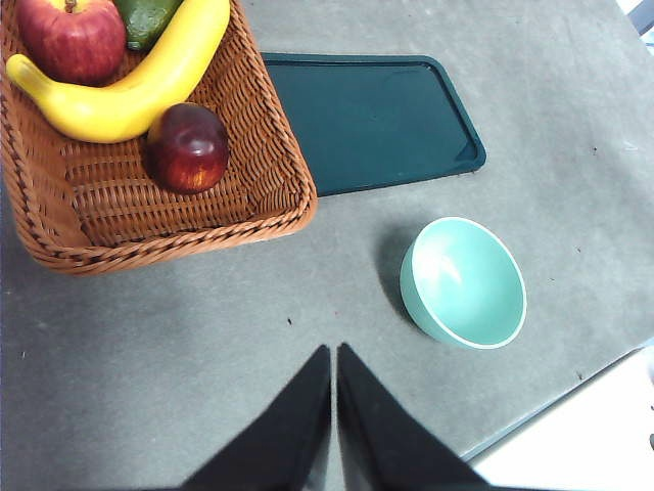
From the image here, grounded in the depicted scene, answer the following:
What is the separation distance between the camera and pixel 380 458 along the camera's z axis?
0.237 ft

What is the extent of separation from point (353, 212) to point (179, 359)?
0.209m

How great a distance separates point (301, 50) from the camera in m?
0.507

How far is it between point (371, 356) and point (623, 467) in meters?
0.294

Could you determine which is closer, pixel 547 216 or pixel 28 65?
pixel 28 65

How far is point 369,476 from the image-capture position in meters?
0.076

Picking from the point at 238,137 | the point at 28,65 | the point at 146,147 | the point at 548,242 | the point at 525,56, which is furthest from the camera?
the point at 525,56

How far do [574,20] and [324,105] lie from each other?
0.605m

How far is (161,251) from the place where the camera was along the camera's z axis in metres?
0.296

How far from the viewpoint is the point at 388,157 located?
1.622 ft

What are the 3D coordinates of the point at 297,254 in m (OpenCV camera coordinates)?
(-0.032, 0.007, 0.406)

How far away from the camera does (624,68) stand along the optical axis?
0.832 meters

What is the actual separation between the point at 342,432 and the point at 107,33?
33.9cm

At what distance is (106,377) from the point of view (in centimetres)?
30.9

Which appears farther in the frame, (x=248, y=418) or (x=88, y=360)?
(x=248, y=418)

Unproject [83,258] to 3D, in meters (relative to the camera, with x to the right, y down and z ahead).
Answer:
(-0.147, 0.007, 0.273)

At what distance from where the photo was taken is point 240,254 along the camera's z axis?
383 mm

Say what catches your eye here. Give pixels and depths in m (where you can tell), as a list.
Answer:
- banana (133, 87): 0.344 m
- wicker basket (254, 221)
